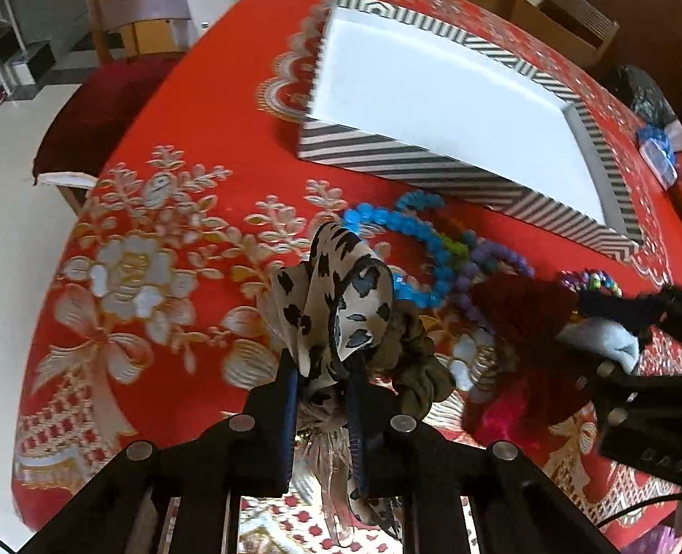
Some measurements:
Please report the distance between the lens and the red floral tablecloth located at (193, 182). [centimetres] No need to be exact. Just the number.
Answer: 18
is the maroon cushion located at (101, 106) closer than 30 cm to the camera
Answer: no
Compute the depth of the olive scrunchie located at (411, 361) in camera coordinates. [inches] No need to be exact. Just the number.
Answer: 5
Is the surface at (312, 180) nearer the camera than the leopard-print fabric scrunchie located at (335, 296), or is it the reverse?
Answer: leopard-print fabric scrunchie located at (335, 296)
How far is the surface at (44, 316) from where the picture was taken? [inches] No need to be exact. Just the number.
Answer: 5
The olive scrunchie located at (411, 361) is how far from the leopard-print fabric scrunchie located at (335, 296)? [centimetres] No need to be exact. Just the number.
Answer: 6
